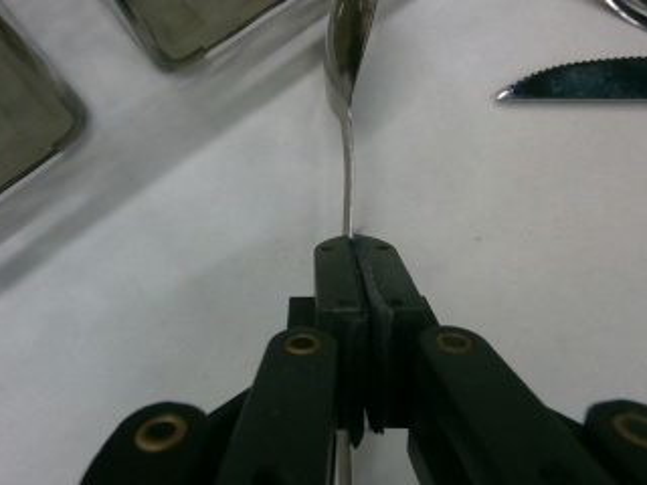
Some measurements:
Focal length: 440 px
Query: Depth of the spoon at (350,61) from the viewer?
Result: 116 millimeters
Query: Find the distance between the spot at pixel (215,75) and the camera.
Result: 138 millimeters
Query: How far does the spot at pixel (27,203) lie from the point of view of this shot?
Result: 128 millimeters
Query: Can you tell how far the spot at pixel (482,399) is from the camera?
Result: 56 millimeters
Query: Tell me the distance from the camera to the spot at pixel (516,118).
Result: 137 millimeters
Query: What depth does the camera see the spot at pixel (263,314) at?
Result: 123 millimeters
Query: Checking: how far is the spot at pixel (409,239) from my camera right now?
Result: 128 millimeters
